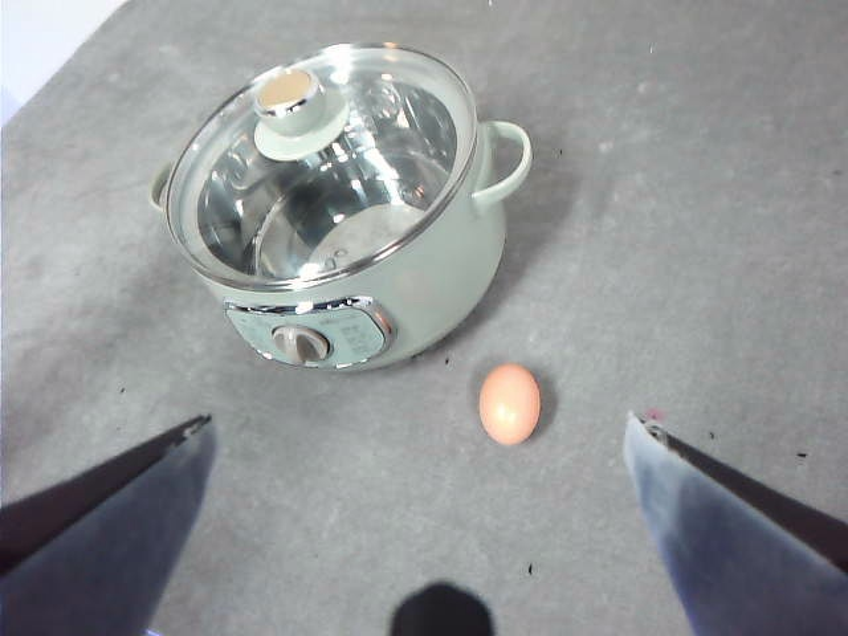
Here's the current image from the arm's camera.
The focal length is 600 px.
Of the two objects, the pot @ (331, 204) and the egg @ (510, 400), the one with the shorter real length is the egg.
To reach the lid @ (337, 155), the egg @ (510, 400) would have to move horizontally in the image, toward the left.
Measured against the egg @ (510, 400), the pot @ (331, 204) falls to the left in the image.
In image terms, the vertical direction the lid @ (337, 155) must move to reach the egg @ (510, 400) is down.
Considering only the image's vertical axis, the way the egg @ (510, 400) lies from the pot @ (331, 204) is down.
